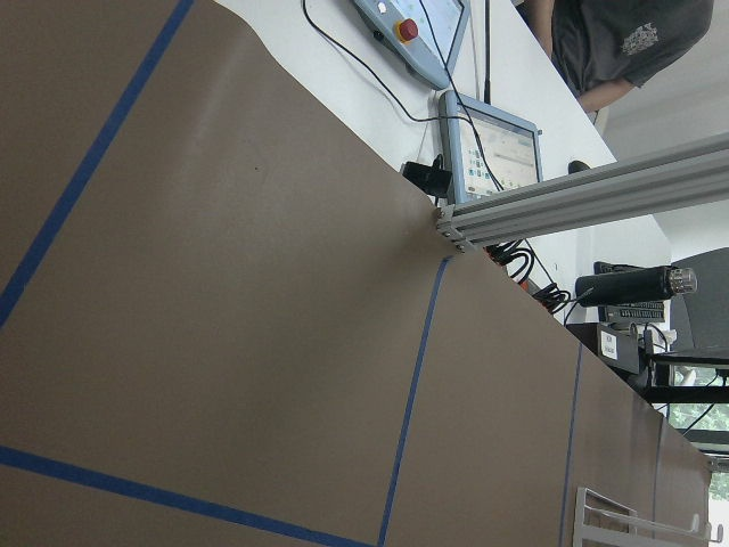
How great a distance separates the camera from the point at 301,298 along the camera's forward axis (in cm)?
50.9

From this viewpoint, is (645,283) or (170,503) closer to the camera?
(170,503)

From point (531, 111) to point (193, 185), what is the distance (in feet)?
2.953

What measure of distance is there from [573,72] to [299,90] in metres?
1.317

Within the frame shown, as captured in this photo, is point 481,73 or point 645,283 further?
point 645,283

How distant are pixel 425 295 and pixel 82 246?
15.15 inches

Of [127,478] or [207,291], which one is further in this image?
[207,291]

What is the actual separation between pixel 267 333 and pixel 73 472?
0.181m

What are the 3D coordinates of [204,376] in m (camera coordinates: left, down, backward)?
(0.130, 0.081, -0.429)

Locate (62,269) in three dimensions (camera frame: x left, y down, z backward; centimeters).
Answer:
(20.9, -0.5, -36.5)

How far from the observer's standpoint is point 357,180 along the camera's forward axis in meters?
0.583

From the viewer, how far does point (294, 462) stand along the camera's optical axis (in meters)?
0.479

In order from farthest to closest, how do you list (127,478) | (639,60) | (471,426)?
(639,60) > (471,426) > (127,478)

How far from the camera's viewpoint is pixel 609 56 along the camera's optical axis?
161.2 cm

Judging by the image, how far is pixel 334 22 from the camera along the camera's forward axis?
2.442 feet

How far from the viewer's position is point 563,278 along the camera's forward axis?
1146 mm

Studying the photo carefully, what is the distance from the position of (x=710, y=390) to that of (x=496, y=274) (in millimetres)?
819

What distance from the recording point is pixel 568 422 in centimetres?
86.2

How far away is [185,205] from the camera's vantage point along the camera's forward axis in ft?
1.432

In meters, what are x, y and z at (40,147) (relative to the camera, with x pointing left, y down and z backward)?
(0.225, -0.089, -0.365)

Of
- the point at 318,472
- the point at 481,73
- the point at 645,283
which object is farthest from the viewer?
the point at 645,283

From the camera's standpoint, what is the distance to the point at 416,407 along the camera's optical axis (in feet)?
1.986

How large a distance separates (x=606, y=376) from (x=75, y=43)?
0.967 metres
